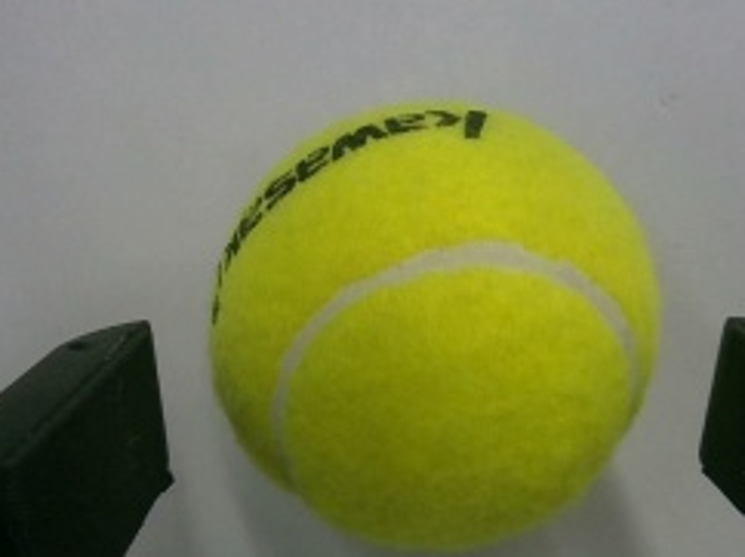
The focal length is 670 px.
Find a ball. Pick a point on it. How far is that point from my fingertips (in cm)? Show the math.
Where the fingertips would meet: pixel (439, 407), depth ≈ 11.2 cm
Ball: pixel (435, 324), depth ≈ 7.3 cm
Forward = object depth − fingertip depth = 7.3 − 11.2 = -3.9 cm
Right of the fingertips ≈ -0.4 cm
Down from the fingertips ≈ -1.1 cm
Distance = √(forward² + right² + down²) = √((-3.9)² + (-0.4)² + (-1.1)²) = 4.1 cm
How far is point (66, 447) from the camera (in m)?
0.074
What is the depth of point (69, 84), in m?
0.151
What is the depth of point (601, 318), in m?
0.078
